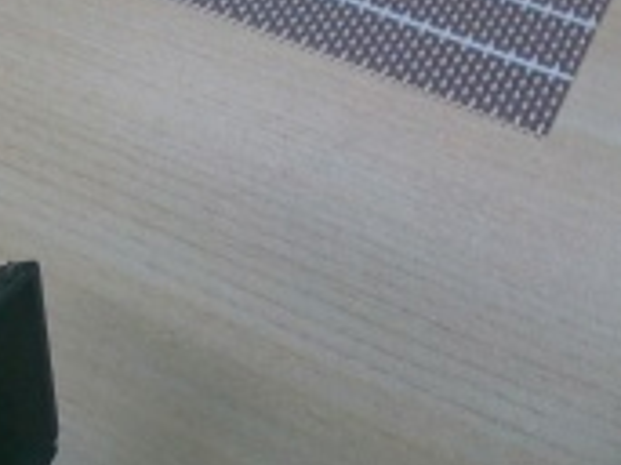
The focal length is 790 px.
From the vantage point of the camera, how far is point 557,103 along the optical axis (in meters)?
0.128

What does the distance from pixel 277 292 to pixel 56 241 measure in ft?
0.118

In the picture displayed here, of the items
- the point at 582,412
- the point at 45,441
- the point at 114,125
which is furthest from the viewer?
the point at 114,125

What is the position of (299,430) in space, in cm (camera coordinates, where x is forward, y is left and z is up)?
(10.8, 0.1, -2.7)

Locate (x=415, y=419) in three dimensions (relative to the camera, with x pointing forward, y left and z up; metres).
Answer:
(0.107, -0.015, -0.026)

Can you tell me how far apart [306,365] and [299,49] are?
57 millimetres

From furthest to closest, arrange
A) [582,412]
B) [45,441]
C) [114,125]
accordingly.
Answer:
[114,125], [582,412], [45,441]

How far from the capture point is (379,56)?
135 mm

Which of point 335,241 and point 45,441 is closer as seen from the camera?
point 45,441

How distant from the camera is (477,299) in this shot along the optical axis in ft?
0.375

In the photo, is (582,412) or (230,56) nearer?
(582,412)

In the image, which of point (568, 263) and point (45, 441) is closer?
point (45, 441)

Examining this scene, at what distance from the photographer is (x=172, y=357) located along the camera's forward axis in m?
0.115

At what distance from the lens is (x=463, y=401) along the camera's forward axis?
10.8 cm

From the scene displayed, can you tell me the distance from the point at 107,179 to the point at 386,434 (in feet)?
0.197

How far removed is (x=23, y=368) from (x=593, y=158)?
0.089m

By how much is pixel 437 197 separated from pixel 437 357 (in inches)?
1.02

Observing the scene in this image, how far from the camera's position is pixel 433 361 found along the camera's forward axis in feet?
0.364

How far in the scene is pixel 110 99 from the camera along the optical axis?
13.6 cm

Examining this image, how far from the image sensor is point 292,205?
0.124 m

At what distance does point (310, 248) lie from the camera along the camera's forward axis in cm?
12.0

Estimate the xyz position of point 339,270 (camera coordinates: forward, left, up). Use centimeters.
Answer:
(11.8, -0.5, -0.6)
